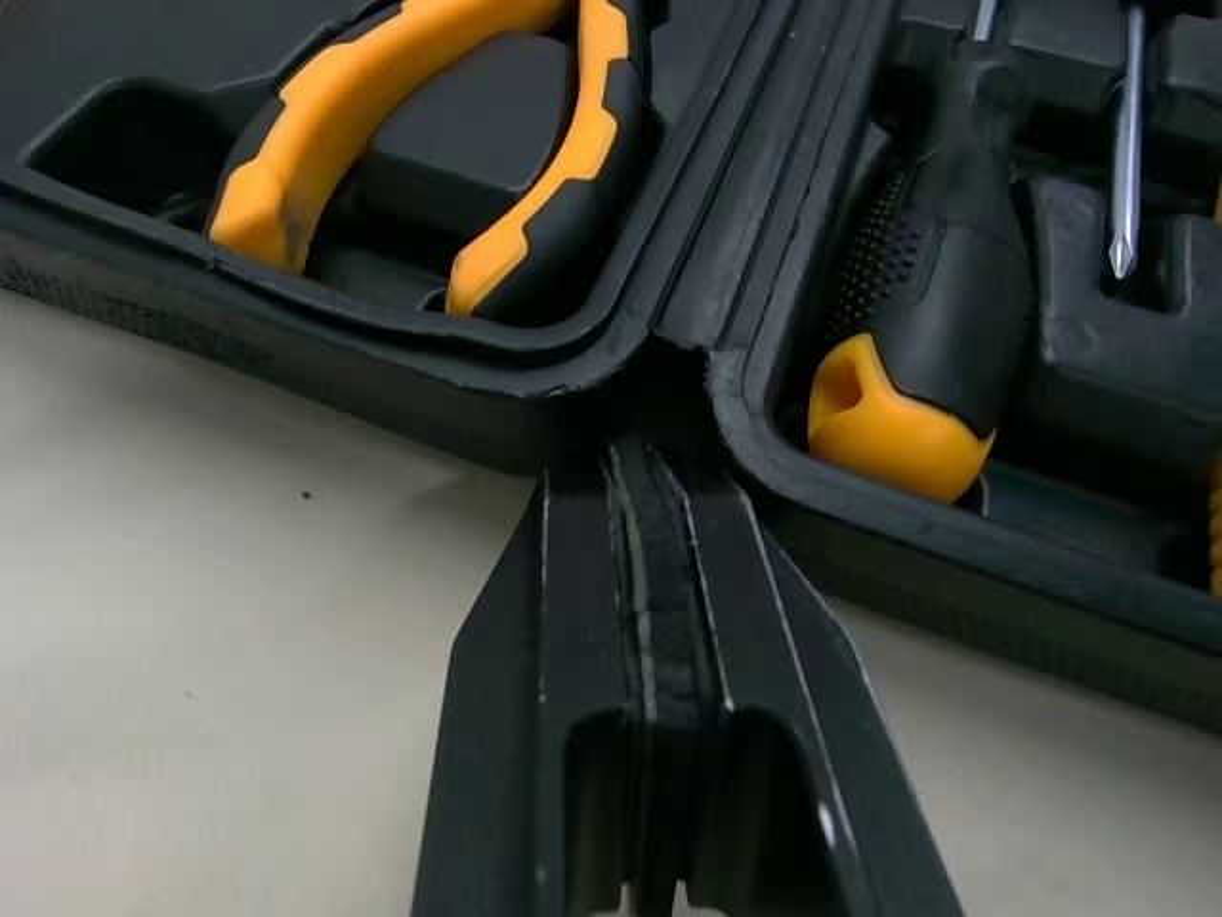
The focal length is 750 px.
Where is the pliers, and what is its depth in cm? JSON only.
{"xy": [291, 161], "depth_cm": 10.2}
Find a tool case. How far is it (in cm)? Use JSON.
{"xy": [1066, 568], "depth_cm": 7.8}
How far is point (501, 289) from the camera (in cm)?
9.5
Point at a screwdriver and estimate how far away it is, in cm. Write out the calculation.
Pixel: (927, 304)
Opposite edges: (864, 216), (1030, 271)
Apparent span = √((1030 - 864)² + (271 - 216)²) = 175 px
Physical span ≈ 2.4 cm
Depth = focal length · physical span / apparent span = 750 · 2.4 / 175 = 10.3 cm
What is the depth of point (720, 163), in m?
0.106
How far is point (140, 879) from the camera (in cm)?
8.5
